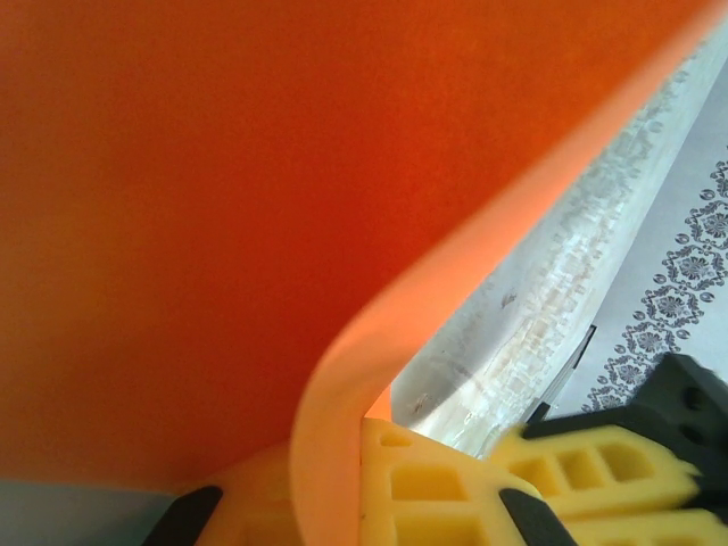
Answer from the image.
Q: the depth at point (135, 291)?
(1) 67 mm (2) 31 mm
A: (1) 67 mm
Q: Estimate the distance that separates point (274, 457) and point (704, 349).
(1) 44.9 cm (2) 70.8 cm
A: (2) 70.8 cm
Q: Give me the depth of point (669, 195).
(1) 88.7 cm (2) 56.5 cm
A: (2) 56.5 cm
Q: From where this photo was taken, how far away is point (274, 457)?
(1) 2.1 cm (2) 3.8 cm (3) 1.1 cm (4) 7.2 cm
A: (4) 7.2 cm
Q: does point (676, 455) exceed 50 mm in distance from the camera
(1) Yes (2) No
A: (1) Yes
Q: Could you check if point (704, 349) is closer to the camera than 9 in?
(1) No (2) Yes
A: (1) No
